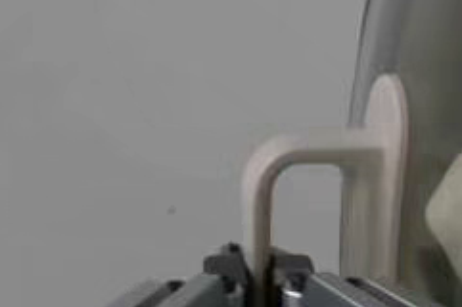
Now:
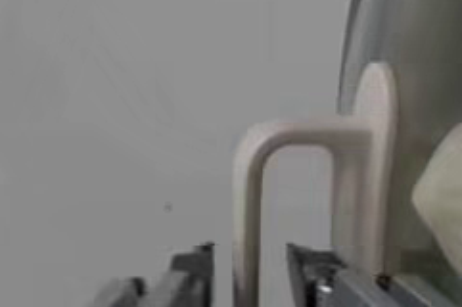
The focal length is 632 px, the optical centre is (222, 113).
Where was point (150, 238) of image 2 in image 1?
[151, 241]
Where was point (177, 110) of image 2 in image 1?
[182, 113]
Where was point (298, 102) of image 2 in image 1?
[304, 109]
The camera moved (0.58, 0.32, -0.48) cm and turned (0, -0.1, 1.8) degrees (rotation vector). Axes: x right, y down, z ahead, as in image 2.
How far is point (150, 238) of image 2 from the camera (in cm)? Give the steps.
Same point in image 1: (151, 241)
Lens distortion: small
Without the rotation = (151, 241) rotated by (0, 0.1, -1.8) degrees = (156, 243)
Disparity in x = 156 - 150 = 6 px, too small to triangulate
Estimated depth: about 55.2 cm
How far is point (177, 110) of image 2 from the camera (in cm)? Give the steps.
Same point in image 1: (182, 113)
Lens distortion: small
Without the rotation = (182, 113) rotated by (0, 0.1, -1.8) degrees = (183, 114)
Disparity in x = 183 - 177 = 6 px, too small to triangulate
Estimated depth: about 54.4 cm
